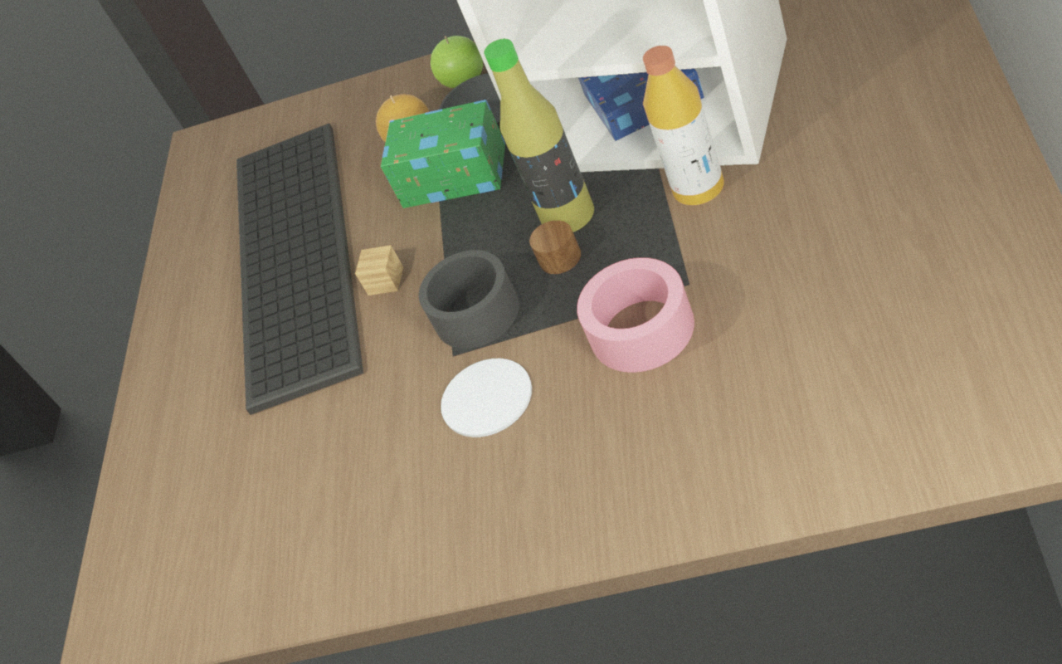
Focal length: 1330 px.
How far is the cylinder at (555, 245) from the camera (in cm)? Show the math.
Real size ~ 5.5 cm
Edge pixels: (545, 223), (566, 270)
Size in the image = sqrt((566 - 545)**2 + (270 - 223)**2) = 51 px
Distance = focal length * real size / size in the image = 1330 * 5.5 / 51 = 143.4 cm
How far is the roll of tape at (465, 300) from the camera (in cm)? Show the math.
Real size ~ 9.0 cm
Edge pixels: (429, 319), (509, 279)
Size in the image = sqrt((509 - 429)**2 + (319 - 279)**2) = 89 px
Distance = focal length * real size / size in the image = 1330 * 9.0 / 89 = 134.5 cm
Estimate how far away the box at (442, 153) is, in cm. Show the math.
Real size ~ 10.1 cm
Edge pixels: (433, 111), (452, 197)
Size in the image = sqrt((452 - 433)**2 + (197 - 111)**2) = 88 px
Distance = focal length * real size / size in the image = 1330 * 10.1 / 88 = 152.6 cm
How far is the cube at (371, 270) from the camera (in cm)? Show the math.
Real size ~ 5.5 cm
Edge pixels: (355, 273), (403, 267)
Size in the image = sqrt((403 - 355)**2 + (273 - 267)**2) = 48 px
Distance = focal length * real size / size in the image = 1330 * 5.5 / 48 = 152.4 cm
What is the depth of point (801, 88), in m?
1.464
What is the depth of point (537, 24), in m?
1.442
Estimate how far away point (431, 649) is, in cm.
227.0
